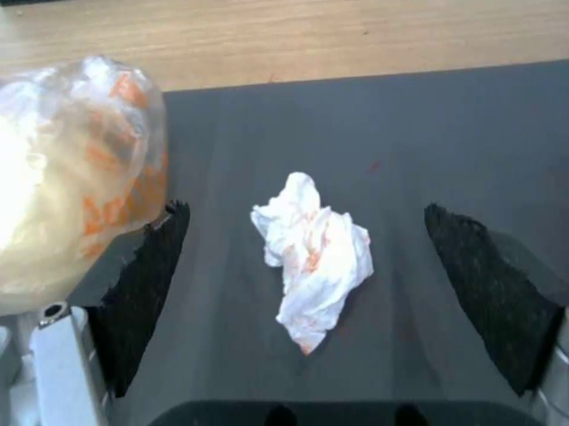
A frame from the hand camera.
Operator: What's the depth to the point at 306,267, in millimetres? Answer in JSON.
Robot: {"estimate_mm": 112}
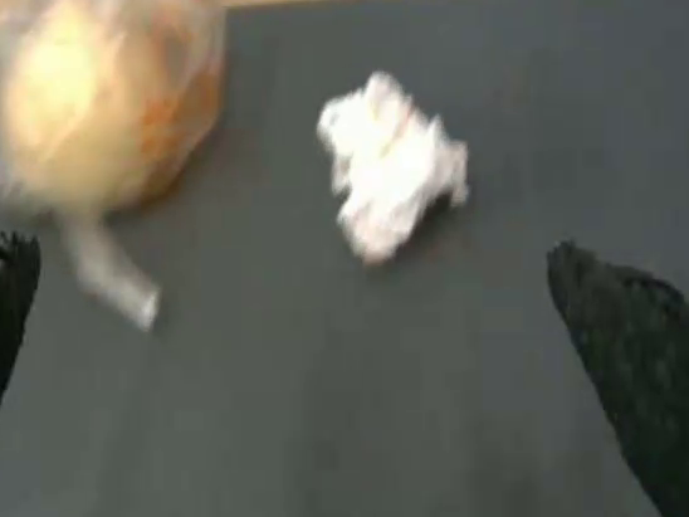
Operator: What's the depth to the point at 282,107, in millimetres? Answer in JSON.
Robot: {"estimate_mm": 275}
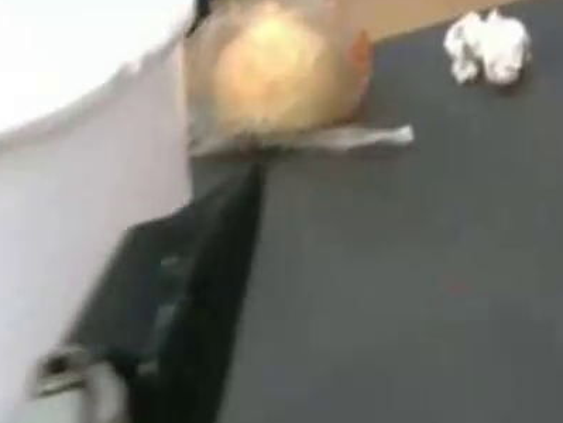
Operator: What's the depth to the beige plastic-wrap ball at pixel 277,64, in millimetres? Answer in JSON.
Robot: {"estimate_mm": 385}
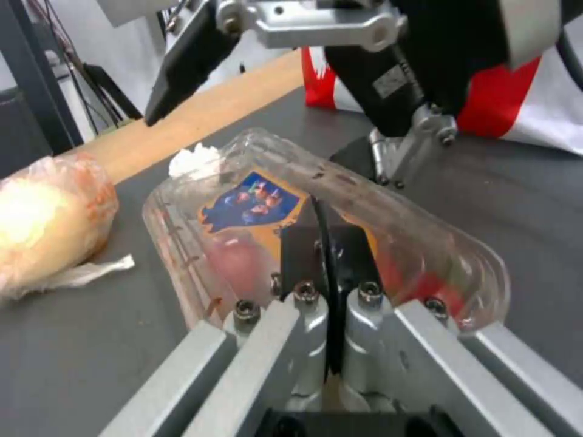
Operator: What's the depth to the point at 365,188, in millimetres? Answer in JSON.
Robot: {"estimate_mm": 223}
